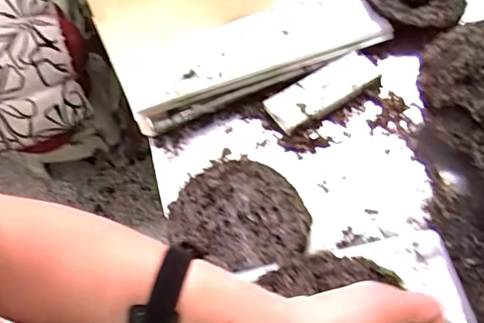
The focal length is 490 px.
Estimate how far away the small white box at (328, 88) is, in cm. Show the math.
Edge pixels: (272, 120), (373, 63)
Physical size ≈ 20.0 cm
Size in pixels = √((373 − 272)² + (120 − 63)²) = 116 px
Distance from the camera = focal length × physical size / size in pixels = 490 × 20.0 / 116 = 84.5 cm
